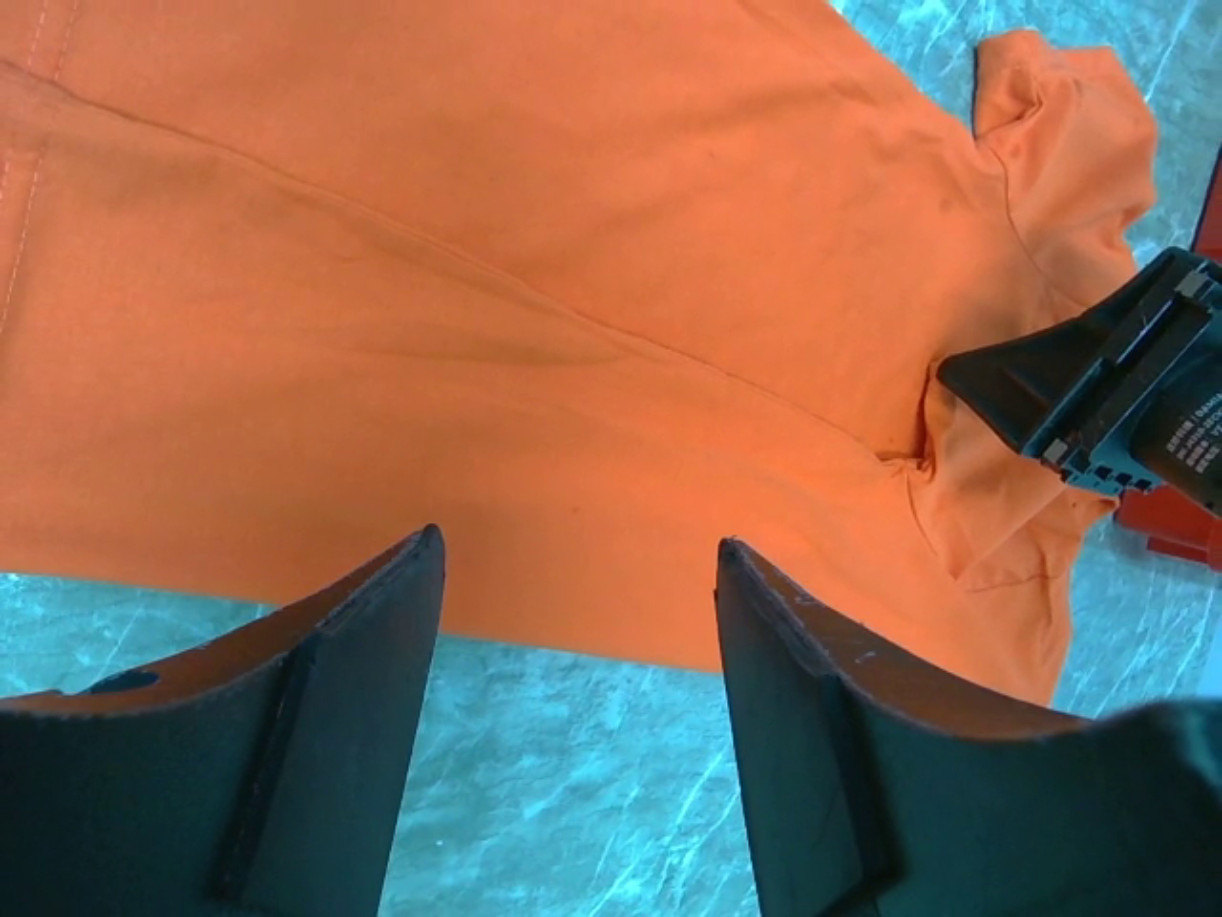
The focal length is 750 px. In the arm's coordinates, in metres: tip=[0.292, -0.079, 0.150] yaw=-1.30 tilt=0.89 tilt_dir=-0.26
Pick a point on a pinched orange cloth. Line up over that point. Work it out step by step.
Pinched orange cloth: at (596, 287)
Going straight down, the gripper lands at: (388, 464)
Offset right in the picture ≈ 0.083 m
Offset up in the picture ≈ 0.066 m
Picture right, in the arm's axes = (cos(yaw), sin(yaw)) = (cos(-1.30), sin(-1.30)) = (0.267, -0.964)
Picture up, in the arm's axes = (-sin(yaw), cos(yaw)) = (0.964, 0.267)
Move = offset right × picture right + offset up × picture up = 0.083 × (0.267, -0.964) + 0.066 × (0.964, 0.267) = (0.086, -0.062) m
New position = tip + move = (0.292, -0.079) + (0.086, -0.062) = (0.378, -0.141) m
Distance to move = √(0.086² + (-0.062)²) = 0.106 m
Lined up to begin with (within 0.02 m)? 0.106 ≥ 0.02, so no
